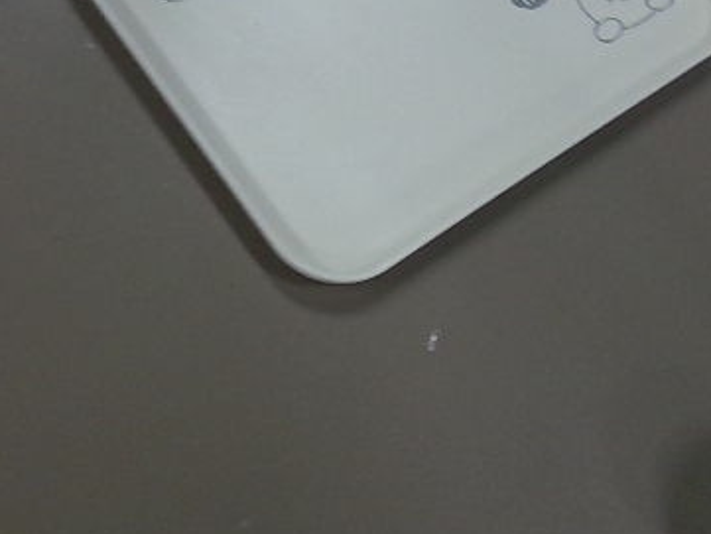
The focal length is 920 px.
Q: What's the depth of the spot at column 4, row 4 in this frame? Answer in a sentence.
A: It's roughly 0.401 m from the lens.
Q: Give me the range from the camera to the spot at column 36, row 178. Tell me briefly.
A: 0.379 m or so.
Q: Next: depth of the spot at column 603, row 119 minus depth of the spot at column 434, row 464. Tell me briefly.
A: Looks like 0.074 m.
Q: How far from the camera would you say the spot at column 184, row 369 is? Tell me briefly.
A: Depth: 0.369 m.
